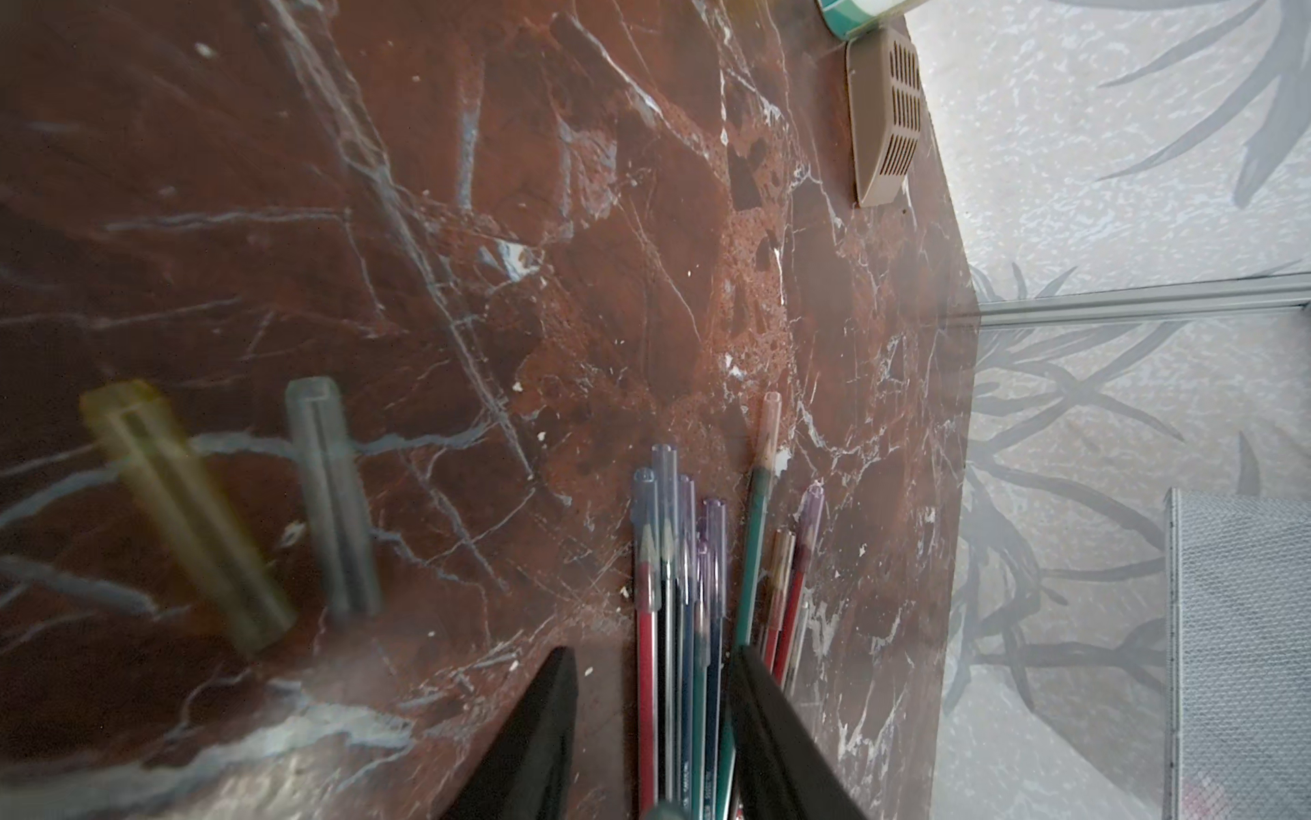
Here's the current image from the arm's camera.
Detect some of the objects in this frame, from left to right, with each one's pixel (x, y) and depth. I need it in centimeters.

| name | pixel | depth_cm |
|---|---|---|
| clear plastic cap | [338, 511] | 9.8 |
| clear plastic cap | [644, 518] | 16.2 |
| clear plastic cap | [664, 456] | 16.5 |
| clear plastic cap | [687, 529] | 17.5 |
| clear plastic cap | [704, 603] | 18.6 |
| clear plastic cap | [714, 510] | 19.1 |
| clear plastic cap | [767, 448] | 22.2 |
| clear plastic cap | [784, 540] | 24.0 |
| clear plastic cap | [812, 505] | 27.0 |
| beige vented plastic box | [885, 95] | 28.2 |

